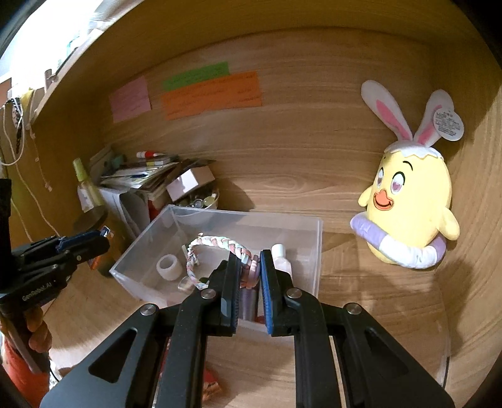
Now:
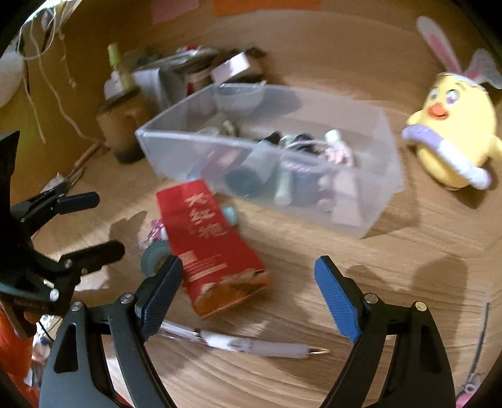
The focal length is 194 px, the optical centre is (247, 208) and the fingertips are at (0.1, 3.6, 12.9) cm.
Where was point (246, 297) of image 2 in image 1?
[206, 397]
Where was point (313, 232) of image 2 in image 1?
[257, 347]
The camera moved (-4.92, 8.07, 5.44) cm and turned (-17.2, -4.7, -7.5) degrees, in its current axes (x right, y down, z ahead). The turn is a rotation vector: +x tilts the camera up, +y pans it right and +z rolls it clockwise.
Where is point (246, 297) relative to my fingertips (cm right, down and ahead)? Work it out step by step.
Same point in image 1: (206, 397)
Lens distortion: too large to triangulate
Depth ≈ 12.0 cm
Right of the camera ≈ -0.1 cm
Down from the camera ≈ 5.9 cm
Offset = (right, down, depth) - fingertips = (-0.1, 5.9, 12.0) - (0.1, 3.6, 12.9) = (-0.2, 2.3, -0.9) cm
Is that point where the fingertips would close? no
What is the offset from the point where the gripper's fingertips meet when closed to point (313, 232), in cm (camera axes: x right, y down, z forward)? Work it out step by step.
Same point in image 1: (257, 347)
Lens distortion: too large to triangulate
Depth ≈ 16.9 cm
Right of the camera ≈ 6.0 cm
Down from the camera ≈ 2.1 cm
Offset = (right, down, depth) - fingertips = (6.0, 2.1, 16.9) - (0.1, 3.6, 12.9) = (5.9, -1.5, 4.0) cm
Is that point where the fingertips would close? no
